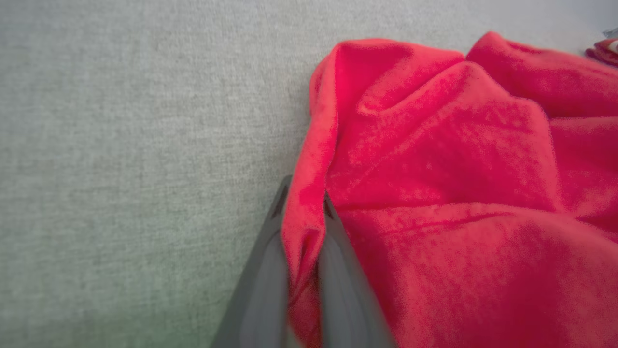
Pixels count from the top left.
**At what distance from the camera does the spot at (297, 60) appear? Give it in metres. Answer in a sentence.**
The z-distance from the camera to the spot at (297, 60) is 0.131 m.

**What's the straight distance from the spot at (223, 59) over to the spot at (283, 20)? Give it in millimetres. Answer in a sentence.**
The spot at (283, 20) lies at a distance from the spot at (223, 59) of about 47 mm.

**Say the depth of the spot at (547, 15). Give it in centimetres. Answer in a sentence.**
From where the picture was taken, the spot at (547, 15) is about 24.5 cm away.

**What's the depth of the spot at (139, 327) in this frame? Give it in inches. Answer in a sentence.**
The z-distance from the camera to the spot at (139, 327) is 3.1 in.

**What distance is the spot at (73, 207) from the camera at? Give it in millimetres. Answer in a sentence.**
The distance between the lens and the spot at (73, 207) is 85 mm.

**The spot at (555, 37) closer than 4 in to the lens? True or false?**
false

